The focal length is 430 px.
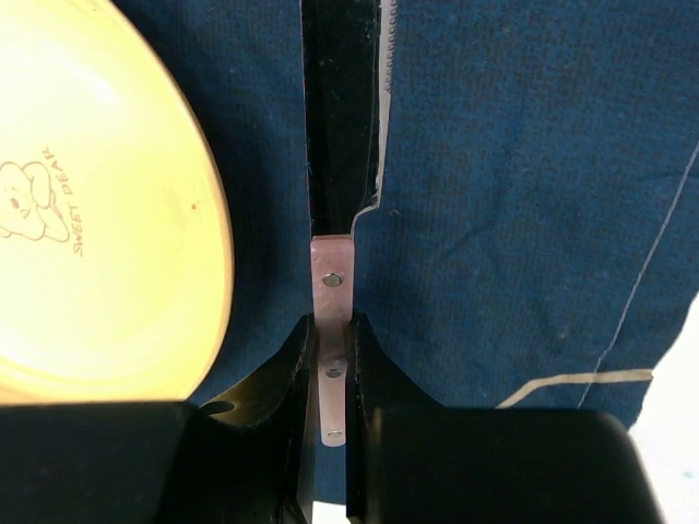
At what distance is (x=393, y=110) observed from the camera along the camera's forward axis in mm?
136

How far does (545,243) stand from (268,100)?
105 millimetres

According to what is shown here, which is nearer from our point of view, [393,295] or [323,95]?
[323,95]

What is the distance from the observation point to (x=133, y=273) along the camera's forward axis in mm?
176

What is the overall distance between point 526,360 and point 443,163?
0.084m

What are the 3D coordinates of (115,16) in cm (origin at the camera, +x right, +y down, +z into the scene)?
(-6.9, -7.2, 12.4)

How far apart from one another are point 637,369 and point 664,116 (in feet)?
0.301

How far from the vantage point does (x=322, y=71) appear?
0.288 feet

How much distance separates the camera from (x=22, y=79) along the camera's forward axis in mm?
149

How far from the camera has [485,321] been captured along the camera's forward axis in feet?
0.532

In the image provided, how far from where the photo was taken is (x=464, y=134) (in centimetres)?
13.6

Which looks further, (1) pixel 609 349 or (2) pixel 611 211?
(1) pixel 609 349

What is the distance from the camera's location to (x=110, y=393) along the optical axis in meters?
0.198

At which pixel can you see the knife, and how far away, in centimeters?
[333, 280], 11.8 centimeters

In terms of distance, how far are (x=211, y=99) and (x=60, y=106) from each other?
2.23 inches

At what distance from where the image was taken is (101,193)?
0.164 metres

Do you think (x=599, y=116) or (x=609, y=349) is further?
(x=609, y=349)

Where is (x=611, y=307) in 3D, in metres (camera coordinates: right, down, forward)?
(0.092, 0.015, 0.152)
